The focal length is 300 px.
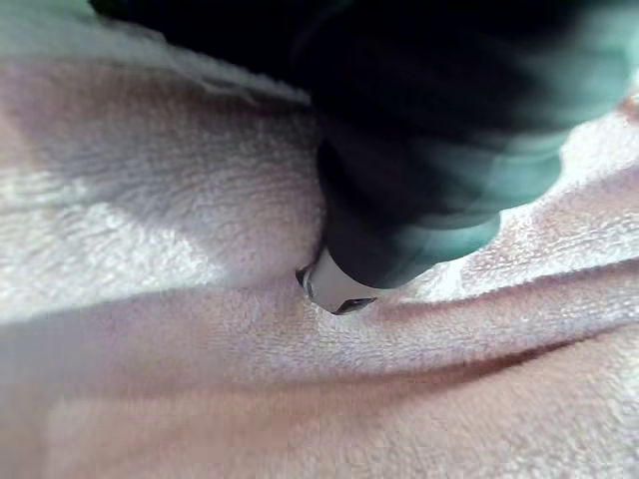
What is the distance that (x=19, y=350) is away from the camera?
8.8 centimetres

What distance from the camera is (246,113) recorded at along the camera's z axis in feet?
0.275

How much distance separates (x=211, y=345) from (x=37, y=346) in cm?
5.0

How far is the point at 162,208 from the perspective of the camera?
0.080 metres

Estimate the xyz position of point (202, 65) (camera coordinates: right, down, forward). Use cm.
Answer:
(-3.3, -4.9, 8.1)

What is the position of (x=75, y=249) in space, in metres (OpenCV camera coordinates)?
(-0.067, 0.001, 0.080)

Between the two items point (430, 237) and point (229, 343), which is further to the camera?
point (229, 343)

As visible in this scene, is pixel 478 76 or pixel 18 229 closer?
pixel 478 76

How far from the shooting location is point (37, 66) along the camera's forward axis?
2.93 inches

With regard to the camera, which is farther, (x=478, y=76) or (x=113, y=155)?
(x=113, y=155)

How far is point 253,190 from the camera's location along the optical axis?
80 millimetres

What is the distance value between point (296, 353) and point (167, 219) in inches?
2.33

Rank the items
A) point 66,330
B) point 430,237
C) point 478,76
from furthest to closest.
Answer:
point 66,330 → point 430,237 → point 478,76

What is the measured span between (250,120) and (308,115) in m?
0.016

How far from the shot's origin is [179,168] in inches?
3.16

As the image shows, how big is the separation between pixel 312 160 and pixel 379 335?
61mm

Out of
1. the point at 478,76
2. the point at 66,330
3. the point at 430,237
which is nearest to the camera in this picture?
the point at 478,76

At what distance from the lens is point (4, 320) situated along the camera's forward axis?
8.5 centimetres

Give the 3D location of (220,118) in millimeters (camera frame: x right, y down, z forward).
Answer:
(-29, -36, 83)

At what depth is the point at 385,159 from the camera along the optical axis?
5.9cm

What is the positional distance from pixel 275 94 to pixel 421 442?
106 mm

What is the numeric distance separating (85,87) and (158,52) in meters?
0.021

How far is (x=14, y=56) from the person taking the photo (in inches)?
2.87
